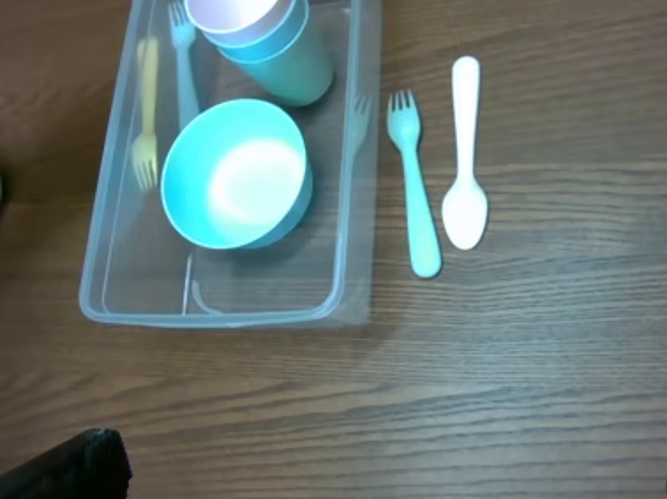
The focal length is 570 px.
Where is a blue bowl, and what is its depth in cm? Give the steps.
Position in the image: (237, 178)
Edges: (161, 179), (307, 169)
Size in the image = sqrt((307 - 161)^2 + (179 - 169)^2) = 146 px
Physical size ≈ 11.2 cm
Distance from the camera = focal length * physical size / size in the image = 570 * 11.2 / 146 = 43.7 cm
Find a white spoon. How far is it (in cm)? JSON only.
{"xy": [463, 203], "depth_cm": 42.5}
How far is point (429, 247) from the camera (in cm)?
42.2
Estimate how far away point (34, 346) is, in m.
0.496
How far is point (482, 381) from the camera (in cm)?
39.0
